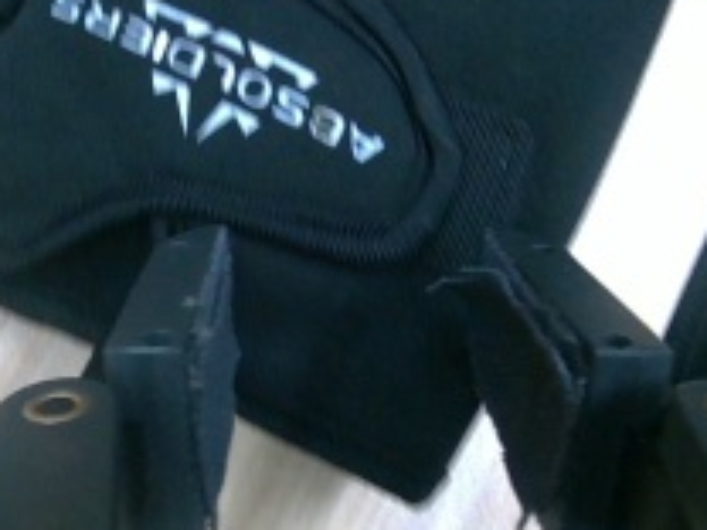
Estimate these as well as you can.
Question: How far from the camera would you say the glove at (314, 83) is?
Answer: About 121 millimetres from the camera.

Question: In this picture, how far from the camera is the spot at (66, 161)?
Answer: 113 millimetres from the camera.

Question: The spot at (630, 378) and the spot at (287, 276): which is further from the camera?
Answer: The spot at (287, 276) is the more distant one.

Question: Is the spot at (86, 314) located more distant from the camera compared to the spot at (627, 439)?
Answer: Yes.

